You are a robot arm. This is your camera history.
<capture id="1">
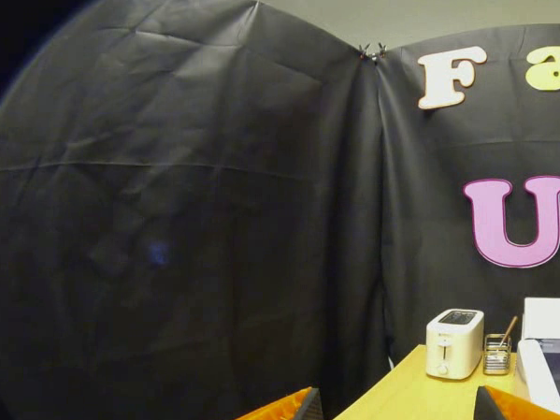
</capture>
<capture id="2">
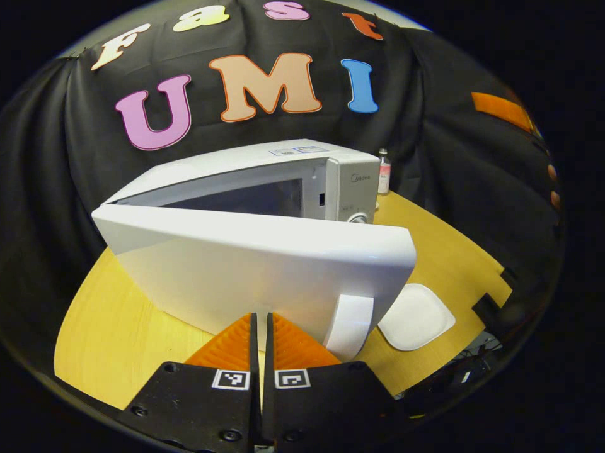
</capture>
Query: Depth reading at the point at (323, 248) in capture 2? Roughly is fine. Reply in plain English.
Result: 4 inches from the camera.
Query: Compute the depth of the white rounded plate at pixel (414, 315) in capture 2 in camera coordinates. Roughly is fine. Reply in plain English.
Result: Roughly 12 inches from the viewpoint.
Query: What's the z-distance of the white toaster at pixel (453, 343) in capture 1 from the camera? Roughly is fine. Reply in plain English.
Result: Somewhere near 21 inches.
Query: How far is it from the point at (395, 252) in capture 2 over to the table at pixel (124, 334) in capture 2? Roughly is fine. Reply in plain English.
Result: It comes to 18 inches.
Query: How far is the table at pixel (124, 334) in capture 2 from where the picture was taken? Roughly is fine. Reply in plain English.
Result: 8 inches from the camera.
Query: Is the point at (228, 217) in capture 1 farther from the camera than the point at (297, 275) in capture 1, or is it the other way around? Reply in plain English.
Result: It's the point at (297, 275) in capture 1.
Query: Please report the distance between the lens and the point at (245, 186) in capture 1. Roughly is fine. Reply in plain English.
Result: Depth: 27 inches.
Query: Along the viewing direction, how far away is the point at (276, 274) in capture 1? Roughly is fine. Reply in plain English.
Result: About 28 inches from the camera.
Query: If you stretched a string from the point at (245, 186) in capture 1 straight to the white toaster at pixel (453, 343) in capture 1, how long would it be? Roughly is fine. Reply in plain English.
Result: The distance is about 25 inches.
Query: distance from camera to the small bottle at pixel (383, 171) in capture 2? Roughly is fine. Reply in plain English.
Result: 25 inches.
